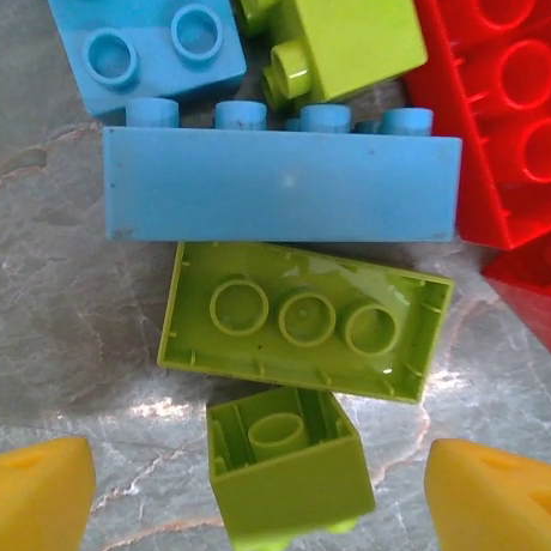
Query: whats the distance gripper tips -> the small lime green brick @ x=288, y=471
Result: The small lime green brick @ x=288, y=471 sits 0.6 cm from the gripper's fingertips.
